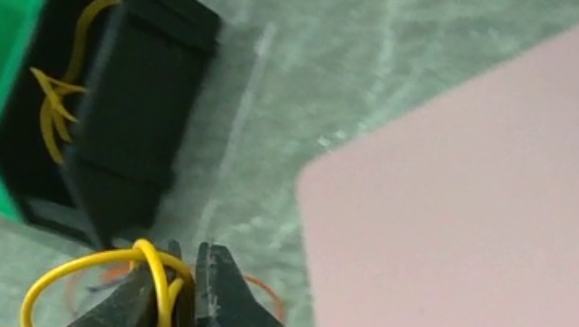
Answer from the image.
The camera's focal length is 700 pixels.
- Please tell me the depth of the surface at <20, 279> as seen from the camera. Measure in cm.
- 53 centimetres
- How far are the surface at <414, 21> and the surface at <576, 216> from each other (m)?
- 0.13 metres
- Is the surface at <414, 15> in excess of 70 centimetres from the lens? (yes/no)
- no
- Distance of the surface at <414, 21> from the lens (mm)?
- 357 millimetres
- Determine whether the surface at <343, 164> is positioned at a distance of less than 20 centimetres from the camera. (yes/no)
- no
